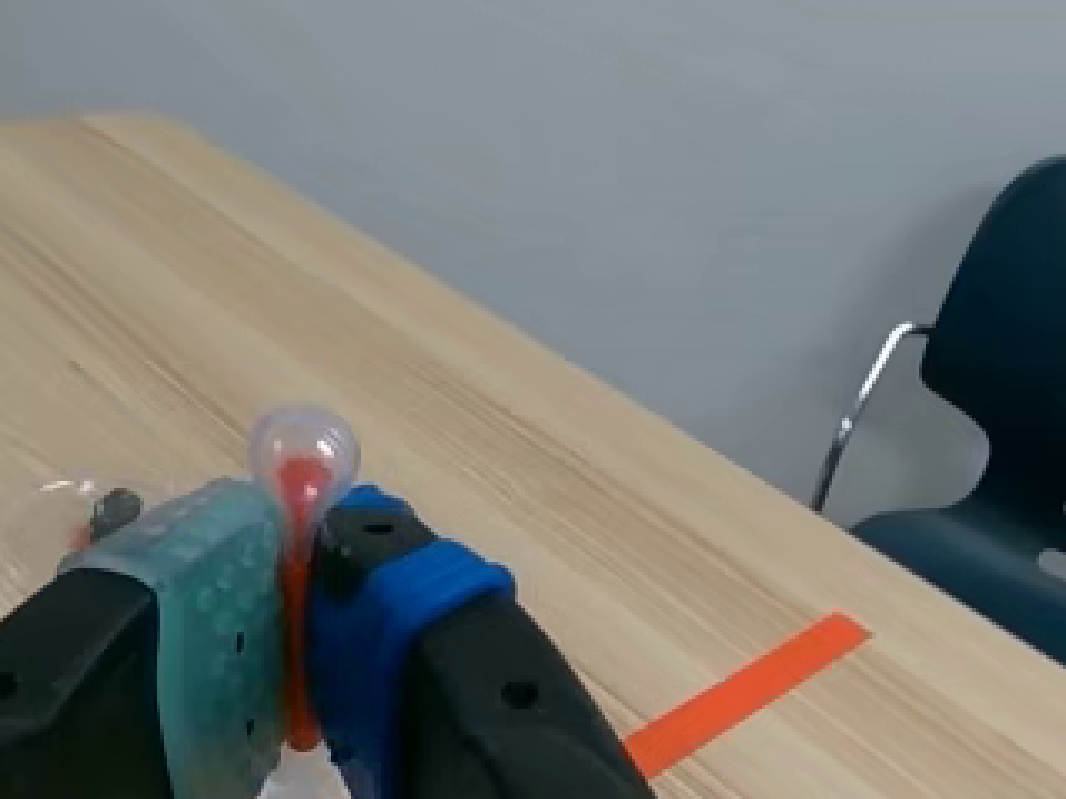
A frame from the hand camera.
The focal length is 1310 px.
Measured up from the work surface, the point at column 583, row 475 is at 0 millimeters.
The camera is 337 millimeters above the work surface.
